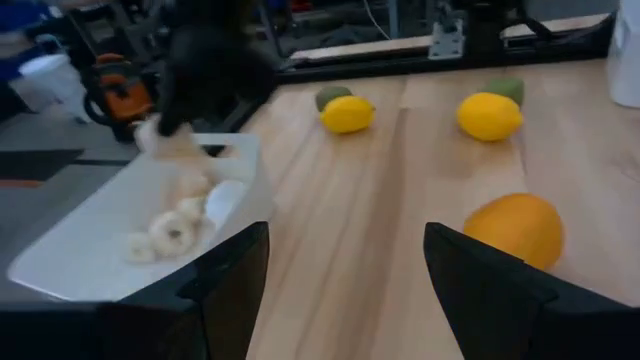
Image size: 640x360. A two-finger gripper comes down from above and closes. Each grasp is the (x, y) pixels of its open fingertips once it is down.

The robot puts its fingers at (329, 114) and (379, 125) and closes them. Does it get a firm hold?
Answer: Yes

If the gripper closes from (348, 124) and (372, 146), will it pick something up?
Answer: No

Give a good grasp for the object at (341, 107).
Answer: [[319, 123], [376, 121]]

